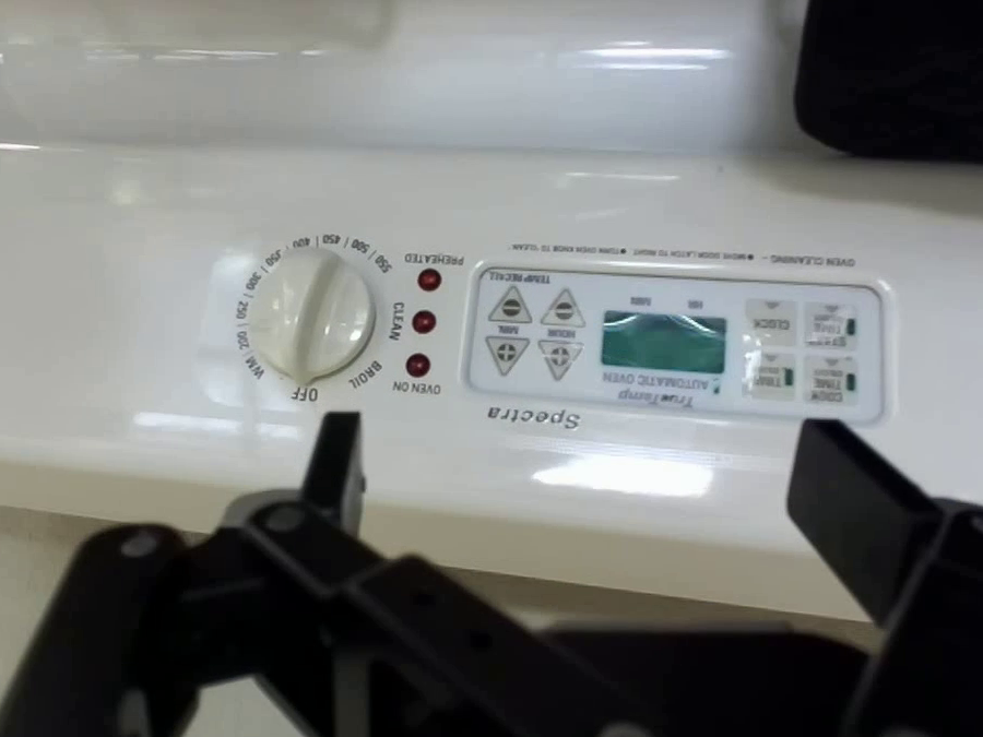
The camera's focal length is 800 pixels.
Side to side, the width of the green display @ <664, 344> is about 2.1cm.
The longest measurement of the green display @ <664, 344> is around 4.3cm.
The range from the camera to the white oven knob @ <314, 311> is 30.5cm.
